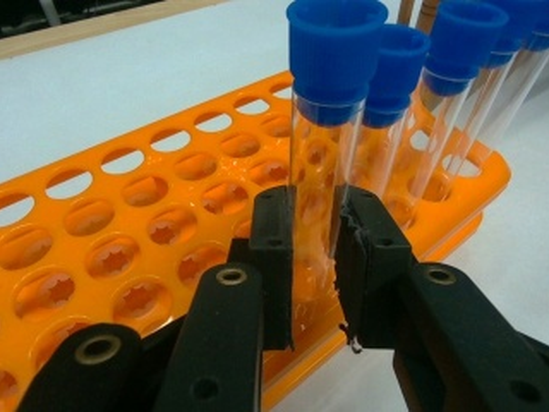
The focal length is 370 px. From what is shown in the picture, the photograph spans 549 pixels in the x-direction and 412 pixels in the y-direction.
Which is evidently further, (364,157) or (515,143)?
(515,143)

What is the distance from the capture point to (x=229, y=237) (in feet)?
0.431

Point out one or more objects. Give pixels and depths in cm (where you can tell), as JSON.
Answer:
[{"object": "orange rack", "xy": [95, 232], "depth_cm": 13.6}, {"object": "clear test tube", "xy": [325, 146]}]

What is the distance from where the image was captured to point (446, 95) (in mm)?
99

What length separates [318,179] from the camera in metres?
0.073

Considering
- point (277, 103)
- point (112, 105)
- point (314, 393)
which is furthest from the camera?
point (112, 105)

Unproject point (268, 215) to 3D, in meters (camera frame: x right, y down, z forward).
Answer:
(-0.001, 0.002, 0.088)

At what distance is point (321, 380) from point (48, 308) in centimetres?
10.1

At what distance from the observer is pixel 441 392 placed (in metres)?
0.063

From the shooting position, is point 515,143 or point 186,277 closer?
point 186,277

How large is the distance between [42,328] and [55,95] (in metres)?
0.232

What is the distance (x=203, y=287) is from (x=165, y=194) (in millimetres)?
91

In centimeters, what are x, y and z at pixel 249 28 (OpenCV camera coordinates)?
(-2.4, -17.2, 36.0)

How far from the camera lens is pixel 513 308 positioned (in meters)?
0.165

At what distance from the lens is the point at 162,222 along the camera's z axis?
0.139m

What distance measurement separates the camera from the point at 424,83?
0.326ft

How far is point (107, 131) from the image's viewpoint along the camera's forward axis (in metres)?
0.253

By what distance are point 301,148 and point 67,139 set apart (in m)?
0.229
